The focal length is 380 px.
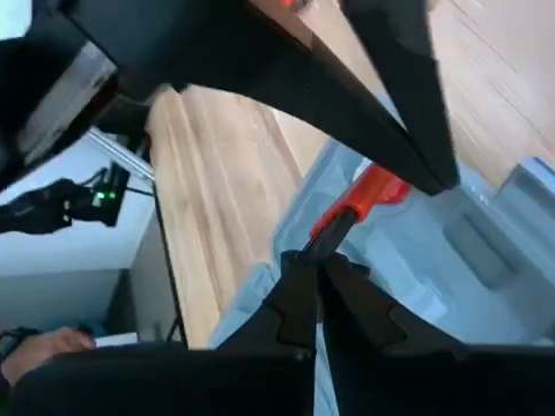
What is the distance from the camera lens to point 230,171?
34.4 cm

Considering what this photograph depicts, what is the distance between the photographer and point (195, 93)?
42.5 centimetres

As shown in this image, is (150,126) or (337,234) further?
(150,126)

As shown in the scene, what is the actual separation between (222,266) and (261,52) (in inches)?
11.63

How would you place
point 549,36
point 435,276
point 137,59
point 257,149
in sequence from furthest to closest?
1. point 257,149
2. point 435,276
3. point 549,36
4. point 137,59

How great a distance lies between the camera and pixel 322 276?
0.090 meters

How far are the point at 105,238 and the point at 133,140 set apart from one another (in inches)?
102.16

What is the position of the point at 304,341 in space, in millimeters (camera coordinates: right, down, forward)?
(4, 21, 60)

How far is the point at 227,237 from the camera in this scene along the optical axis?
348 mm

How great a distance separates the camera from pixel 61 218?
2.341 feet

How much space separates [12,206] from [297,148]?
64.0cm

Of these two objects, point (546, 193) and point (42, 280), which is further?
point (42, 280)

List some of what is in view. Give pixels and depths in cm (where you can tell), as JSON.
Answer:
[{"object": "wooden desk", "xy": [228, 173], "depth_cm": 34.8}, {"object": "open grey-blue tool case", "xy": [516, 244]}]

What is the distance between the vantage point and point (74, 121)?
4.09 inches

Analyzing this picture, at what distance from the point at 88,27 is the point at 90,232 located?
10.089 ft

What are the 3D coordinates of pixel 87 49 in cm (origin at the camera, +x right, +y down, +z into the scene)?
(-4.5, -3.8, 9.0)

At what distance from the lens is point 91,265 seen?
3.065m

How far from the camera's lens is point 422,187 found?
0.325ft
